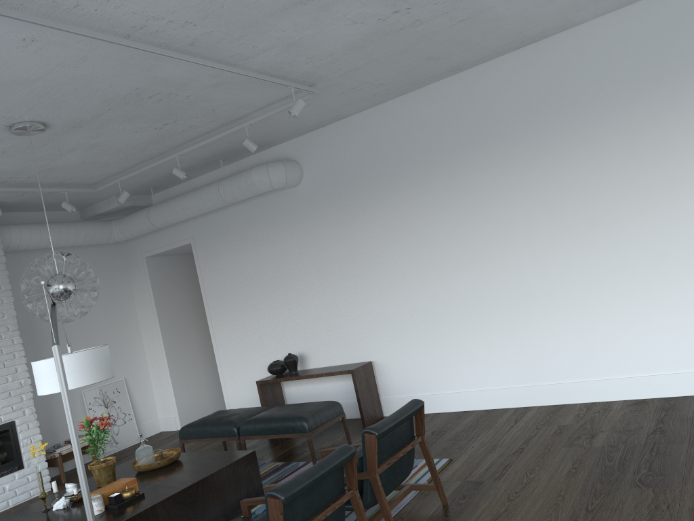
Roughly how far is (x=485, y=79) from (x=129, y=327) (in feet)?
19.0

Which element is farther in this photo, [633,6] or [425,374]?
[425,374]

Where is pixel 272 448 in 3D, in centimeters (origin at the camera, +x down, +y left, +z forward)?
(194, 77, 622)

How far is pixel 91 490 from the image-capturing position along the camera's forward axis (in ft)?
14.8

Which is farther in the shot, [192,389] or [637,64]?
[192,389]

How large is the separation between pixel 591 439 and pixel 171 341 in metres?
5.88

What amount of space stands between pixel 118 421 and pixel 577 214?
6.21m

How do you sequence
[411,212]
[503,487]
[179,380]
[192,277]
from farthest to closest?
1. [192,277]
2. [179,380]
3. [411,212]
4. [503,487]

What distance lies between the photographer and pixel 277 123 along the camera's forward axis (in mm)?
6059

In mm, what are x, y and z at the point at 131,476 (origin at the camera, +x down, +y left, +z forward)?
(1678, 1673, 4672)

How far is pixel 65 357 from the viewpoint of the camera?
3.42 m

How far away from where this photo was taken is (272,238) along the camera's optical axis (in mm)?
7131

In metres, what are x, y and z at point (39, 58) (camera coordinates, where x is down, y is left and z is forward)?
(-1.21, 1.84, 3.60)

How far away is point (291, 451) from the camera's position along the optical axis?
592cm

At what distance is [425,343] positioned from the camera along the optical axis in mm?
6179

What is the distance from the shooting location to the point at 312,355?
6.97 meters

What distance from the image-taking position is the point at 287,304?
7094 millimetres

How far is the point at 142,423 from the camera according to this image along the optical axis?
8282 mm

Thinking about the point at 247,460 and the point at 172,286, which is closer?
the point at 247,460

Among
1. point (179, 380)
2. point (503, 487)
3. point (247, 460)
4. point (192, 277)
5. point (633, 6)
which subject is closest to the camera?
point (503, 487)

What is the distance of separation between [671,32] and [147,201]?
20.7 feet

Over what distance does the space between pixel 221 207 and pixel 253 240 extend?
652 mm

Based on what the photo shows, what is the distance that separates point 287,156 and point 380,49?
247 centimetres
